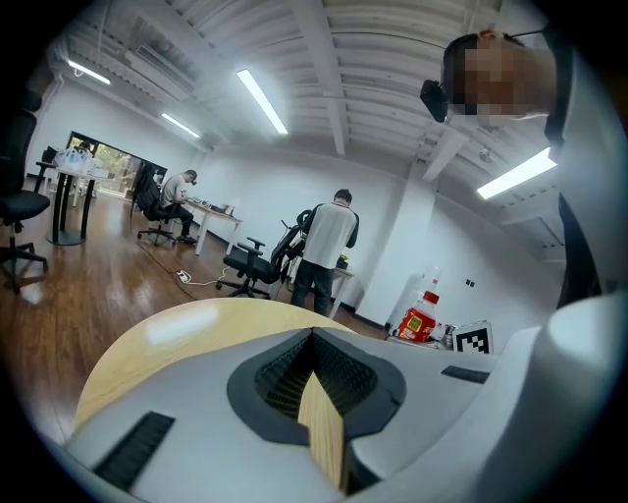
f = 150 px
Estimate the camera's range to pixel [206, 173]. Reply in plain English.
Roughly 3.29 metres.
Camera-to-pixel [428, 311] range? Reply in plain English.
Roughly 0.23 metres from the viewpoint.
Is pixel [350, 241] or is pixel [392, 182] the farther one from the camera? Reply in plain English.
Pixel [392, 182] is further away.
From where this photo was taken, how far away is pixel [321, 202]? Reply in plain English.
It's roughly 2.49 metres from the lens.
Does pixel [395, 242] sit beyond the 4 metres mark from the camera?
no
